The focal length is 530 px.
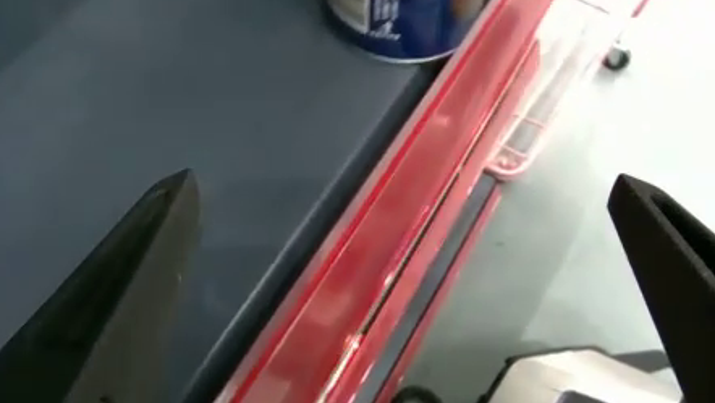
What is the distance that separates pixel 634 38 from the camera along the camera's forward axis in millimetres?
1488

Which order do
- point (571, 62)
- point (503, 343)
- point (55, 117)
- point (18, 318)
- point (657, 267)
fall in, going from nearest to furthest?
1. point (657, 267)
2. point (18, 318)
3. point (55, 117)
4. point (503, 343)
5. point (571, 62)

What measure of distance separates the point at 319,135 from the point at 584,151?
128.6 centimetres

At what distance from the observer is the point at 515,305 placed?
1.16 m

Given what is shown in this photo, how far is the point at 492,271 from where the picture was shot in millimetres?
1185

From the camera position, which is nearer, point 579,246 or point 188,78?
point 188,78

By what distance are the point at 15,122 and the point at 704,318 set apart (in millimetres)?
229

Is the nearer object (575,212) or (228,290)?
(228,290)

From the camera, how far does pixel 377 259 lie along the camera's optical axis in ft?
0.65

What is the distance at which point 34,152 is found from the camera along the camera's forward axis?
0.20m

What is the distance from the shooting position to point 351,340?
19.9cm

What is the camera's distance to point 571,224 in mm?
1256

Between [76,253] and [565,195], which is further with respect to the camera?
[565,195]

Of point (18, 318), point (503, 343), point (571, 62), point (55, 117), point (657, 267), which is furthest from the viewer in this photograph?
point (571, 62)

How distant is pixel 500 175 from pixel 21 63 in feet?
3.49

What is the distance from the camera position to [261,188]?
0.19m

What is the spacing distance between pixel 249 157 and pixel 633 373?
914 millimetres

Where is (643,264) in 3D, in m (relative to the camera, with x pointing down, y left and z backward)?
(0.014, -0.062, -0.114)

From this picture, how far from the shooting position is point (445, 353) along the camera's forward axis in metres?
1.10

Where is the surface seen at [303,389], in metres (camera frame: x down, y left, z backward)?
(0.065, 0.019, -0.181)

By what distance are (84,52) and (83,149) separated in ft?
0.16

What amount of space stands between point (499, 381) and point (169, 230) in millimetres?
862

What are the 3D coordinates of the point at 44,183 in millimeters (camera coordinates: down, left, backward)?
(-6, 113, -192)
